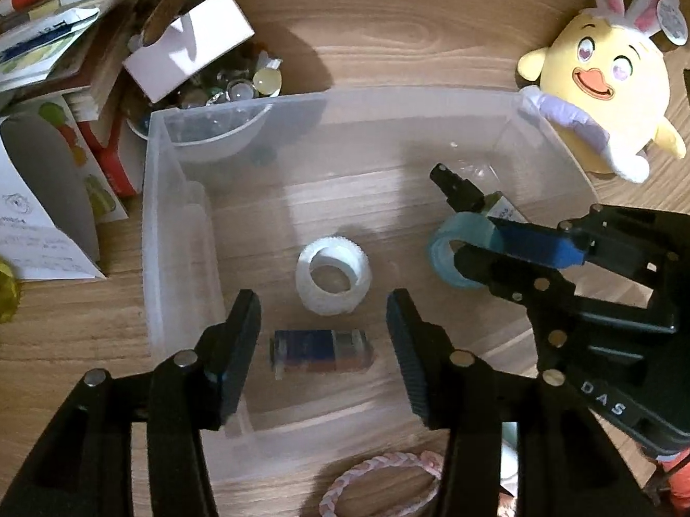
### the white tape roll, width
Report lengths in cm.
roughly 3.9 cm

